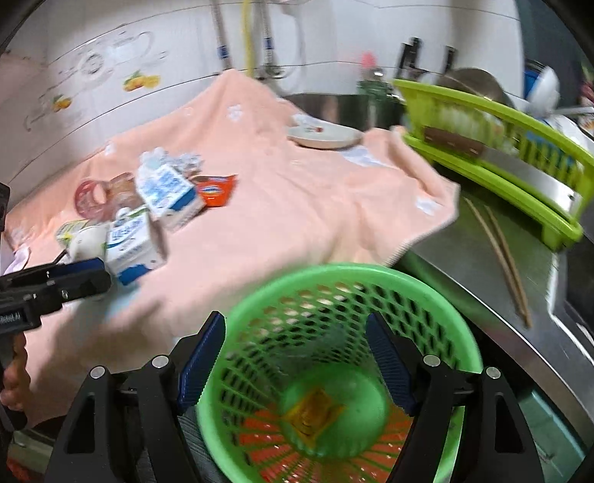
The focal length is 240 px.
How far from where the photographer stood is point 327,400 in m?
0.339

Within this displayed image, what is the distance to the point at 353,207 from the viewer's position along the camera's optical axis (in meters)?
0.284

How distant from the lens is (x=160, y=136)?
50.1 cm

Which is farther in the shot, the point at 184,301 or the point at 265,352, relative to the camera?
the point at 265,352

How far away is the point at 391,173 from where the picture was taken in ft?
1.189

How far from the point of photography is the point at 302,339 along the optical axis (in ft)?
1.055

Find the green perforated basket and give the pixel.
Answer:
(437, 299)

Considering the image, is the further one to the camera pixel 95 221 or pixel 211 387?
pixel 95 221

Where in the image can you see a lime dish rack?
[524, 154]

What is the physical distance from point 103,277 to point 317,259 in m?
0.217

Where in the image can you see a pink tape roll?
(90, 196)

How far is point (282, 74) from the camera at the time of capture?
56.7cm

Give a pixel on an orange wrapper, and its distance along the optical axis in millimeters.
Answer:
(216, 189), 349 millimeters

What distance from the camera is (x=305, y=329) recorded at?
312 millimetres

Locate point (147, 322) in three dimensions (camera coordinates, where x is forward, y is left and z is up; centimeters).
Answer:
(18.9, 14.7, -7.8)

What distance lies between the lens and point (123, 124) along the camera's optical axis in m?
0.445

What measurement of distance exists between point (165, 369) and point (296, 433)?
1.188 ft

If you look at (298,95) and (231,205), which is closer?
(231,205)

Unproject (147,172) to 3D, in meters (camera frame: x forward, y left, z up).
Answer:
(0.510, 0.391, 0.187)

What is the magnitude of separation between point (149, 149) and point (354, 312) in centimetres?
60.9

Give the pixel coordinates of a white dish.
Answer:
(325, 137)

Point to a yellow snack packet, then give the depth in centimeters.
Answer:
(312,415), 32.0 centimeters

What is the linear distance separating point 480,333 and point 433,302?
0.231 feet
